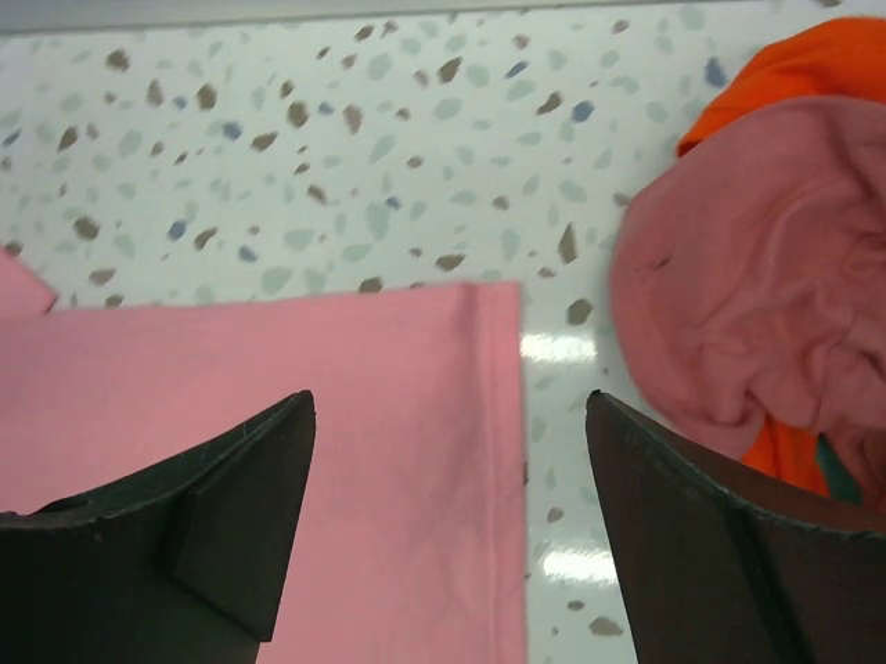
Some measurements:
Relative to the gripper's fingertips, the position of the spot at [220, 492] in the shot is lower.
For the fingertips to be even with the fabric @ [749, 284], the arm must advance 10.6 cm.
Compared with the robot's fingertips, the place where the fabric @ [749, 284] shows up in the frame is higher.
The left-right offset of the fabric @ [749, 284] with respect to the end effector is 14.4 cm right.
